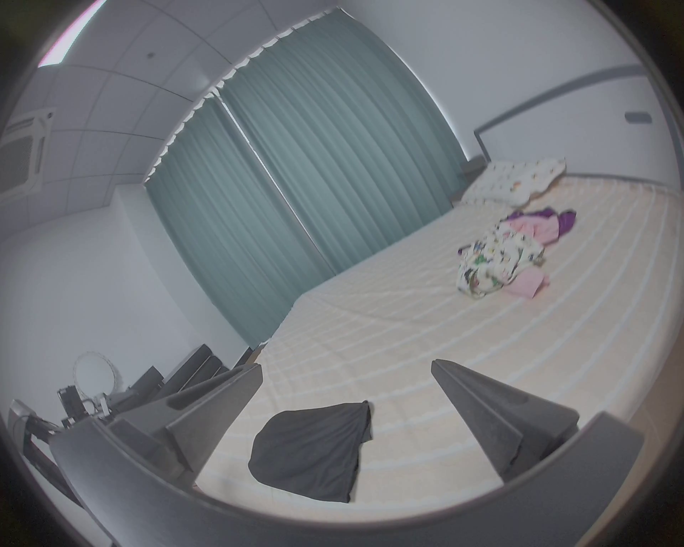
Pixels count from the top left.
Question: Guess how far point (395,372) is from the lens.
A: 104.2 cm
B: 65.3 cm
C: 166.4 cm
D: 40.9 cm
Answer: D

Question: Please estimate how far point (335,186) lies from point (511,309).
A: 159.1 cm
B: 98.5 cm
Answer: A

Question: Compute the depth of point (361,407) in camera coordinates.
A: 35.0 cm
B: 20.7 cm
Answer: A

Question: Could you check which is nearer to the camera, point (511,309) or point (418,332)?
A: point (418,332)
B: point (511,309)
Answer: B

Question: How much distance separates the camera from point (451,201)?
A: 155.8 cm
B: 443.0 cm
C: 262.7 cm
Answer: A

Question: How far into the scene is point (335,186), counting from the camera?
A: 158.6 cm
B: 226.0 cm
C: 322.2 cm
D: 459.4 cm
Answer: A

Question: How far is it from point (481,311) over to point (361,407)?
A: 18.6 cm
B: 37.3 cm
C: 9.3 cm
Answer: B

